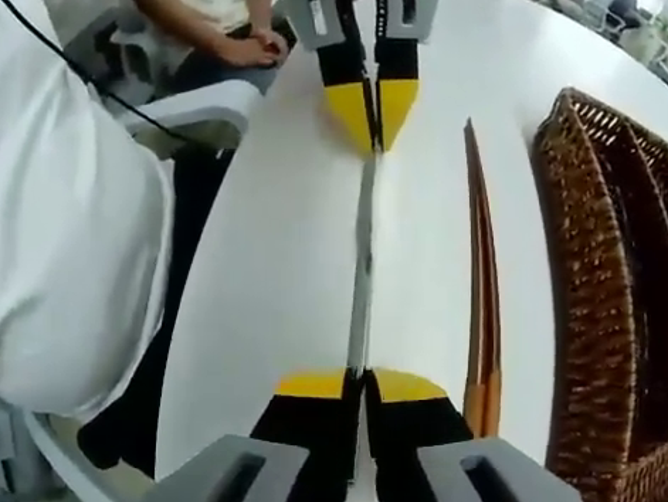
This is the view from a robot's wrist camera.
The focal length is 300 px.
Q: Please report the distance between the lens and pixel [468, 139]. Use mm.
A: 185 mm
Q: Please report the distance between the lens and pixel [437, 366]. Use mm.
A: 130 mm
Q: Please report the distance between the lens and pixel [424, 397]. Use mm.
A: 83 mm
Q: Please report the distance between the lens and pixel [219, 44]. Use mm.
A: 506 mm
Q: Please report the distance between the lens and pixel [592, 200]. Use mm.
A: 119 mm
Q: Please report the distance between the lens and pixel [515, 366]. Use mm.
A: 127 mm
Q: Range to pixel [444, 197], in mm?
A: 166 mm
Q: what is distance between pixel [444, 197] and pixel [437, 366]
Use mm.
A: 95 mm
